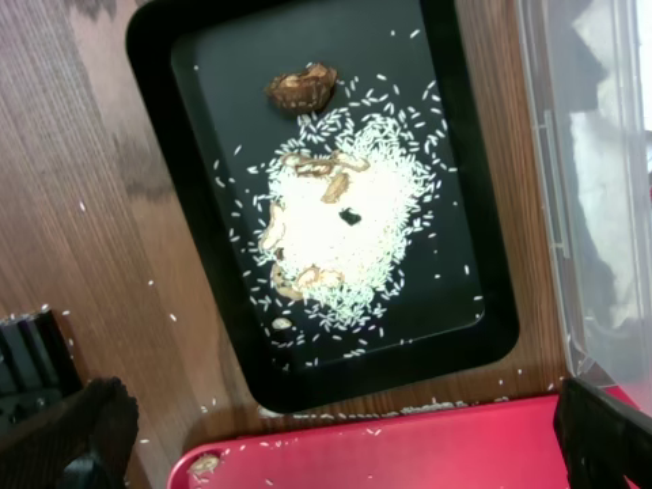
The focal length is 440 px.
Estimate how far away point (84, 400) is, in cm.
8.0
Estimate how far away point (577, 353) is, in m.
0.335
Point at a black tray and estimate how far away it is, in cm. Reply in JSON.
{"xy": [207, 55], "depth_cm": 28.5}
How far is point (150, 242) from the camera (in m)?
0.316
